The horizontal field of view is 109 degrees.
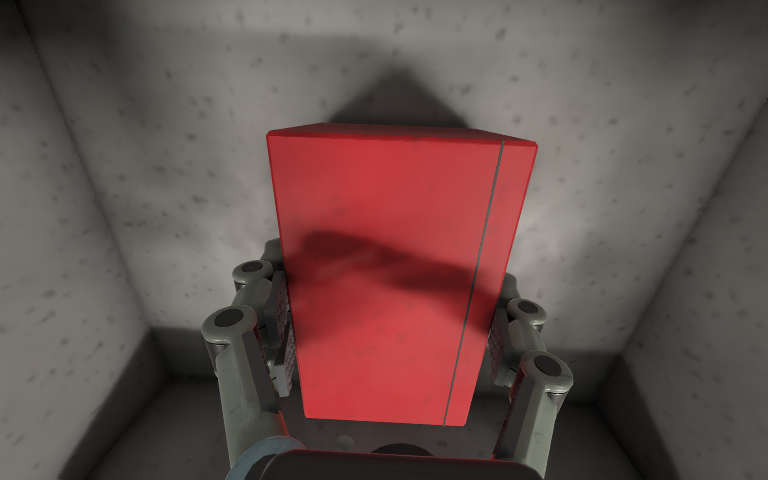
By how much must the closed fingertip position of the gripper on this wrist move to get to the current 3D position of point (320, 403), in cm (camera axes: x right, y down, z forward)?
(-3.8, 6.5, 0.2)

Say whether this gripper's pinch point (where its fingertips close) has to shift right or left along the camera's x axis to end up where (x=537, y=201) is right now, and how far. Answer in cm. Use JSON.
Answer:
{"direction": "right", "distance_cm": 9.3}

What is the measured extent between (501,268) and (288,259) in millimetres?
84

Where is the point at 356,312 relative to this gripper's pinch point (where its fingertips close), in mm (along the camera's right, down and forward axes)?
(-16, 9, -25)

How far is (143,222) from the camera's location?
7.36 inches

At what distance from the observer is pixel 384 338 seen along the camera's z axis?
12.5cm

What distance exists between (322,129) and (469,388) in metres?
0.139

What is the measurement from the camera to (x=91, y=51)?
14.5 centimetres

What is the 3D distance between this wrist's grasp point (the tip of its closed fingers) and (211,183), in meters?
0.131

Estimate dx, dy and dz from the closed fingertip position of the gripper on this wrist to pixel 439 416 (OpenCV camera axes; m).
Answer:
(0.026, 0.073, 0.004)

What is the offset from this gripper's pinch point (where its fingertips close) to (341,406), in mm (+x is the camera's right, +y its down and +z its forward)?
(-27, 67, 3)

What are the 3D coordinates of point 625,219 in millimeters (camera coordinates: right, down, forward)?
(155, -13, 176)

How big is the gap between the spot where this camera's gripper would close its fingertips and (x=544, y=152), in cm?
11.7

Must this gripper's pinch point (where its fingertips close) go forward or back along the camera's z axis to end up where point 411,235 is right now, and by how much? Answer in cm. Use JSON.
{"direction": "back", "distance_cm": 4.1}

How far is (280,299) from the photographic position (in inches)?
3.94

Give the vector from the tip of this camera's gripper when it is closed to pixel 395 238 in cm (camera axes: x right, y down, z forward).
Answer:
(0.1, -2.3, -4.0)

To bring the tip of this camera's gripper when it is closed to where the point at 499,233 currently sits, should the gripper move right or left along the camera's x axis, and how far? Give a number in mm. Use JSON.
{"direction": "right", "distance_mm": 39}

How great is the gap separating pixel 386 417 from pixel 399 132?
0.146 meters

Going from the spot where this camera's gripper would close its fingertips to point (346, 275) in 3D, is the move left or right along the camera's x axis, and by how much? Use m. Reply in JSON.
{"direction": "left", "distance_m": 0.019}

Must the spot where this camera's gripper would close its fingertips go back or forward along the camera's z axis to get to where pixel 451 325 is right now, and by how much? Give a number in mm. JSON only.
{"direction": "back", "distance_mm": 23}
